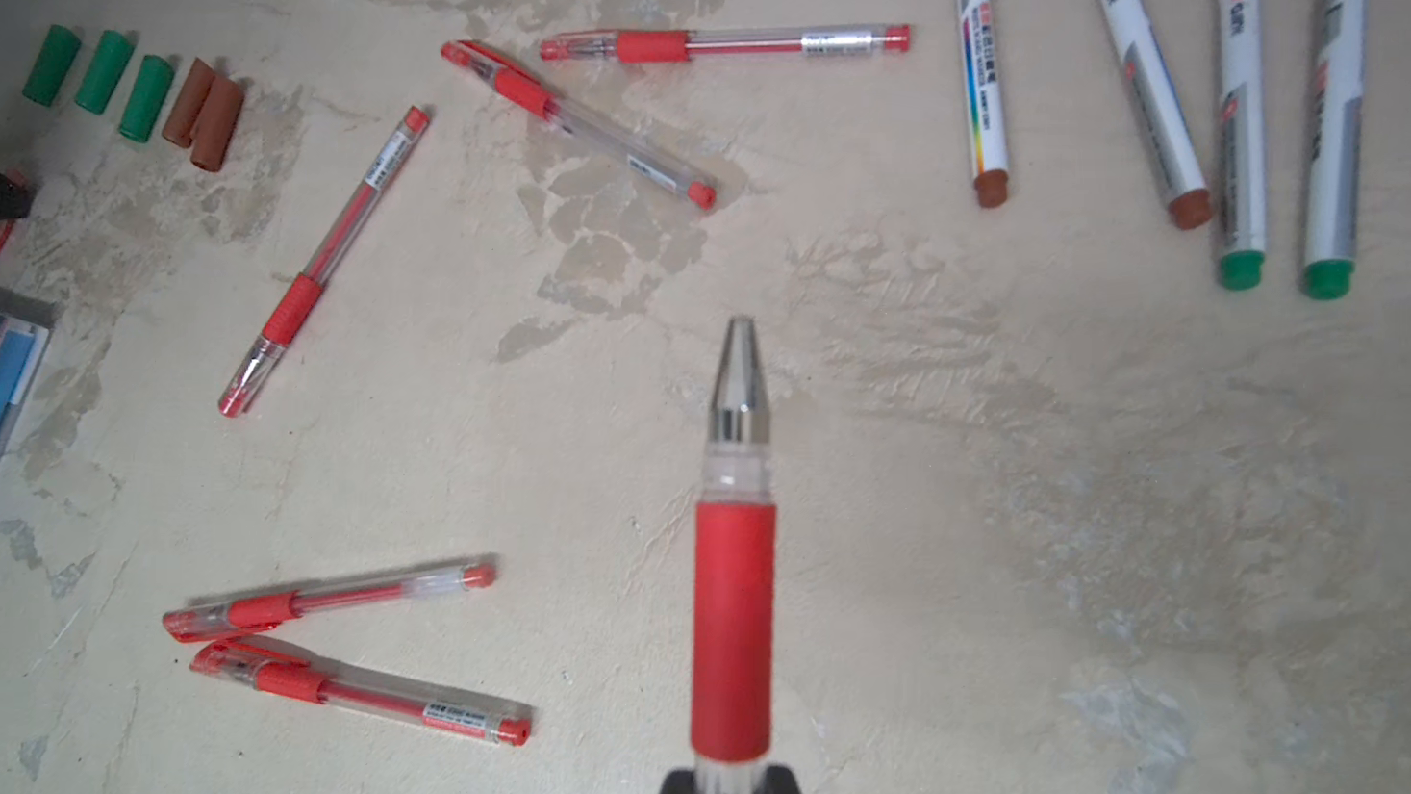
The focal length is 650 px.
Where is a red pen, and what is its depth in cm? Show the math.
Position in the image: (311, 282)
Edges: (226, 415), (420, 109)
Span in pixels = √((420 - 226)² + (415 - 109)²) = 362 px
Physical span ≈ 15.2 cm
Depth = focal length · physical span / span in pixels = 650 · 15.2 / 362 = 27.3 cm
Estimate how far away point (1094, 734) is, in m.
0.183
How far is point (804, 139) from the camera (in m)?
0.243
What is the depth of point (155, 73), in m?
0.343
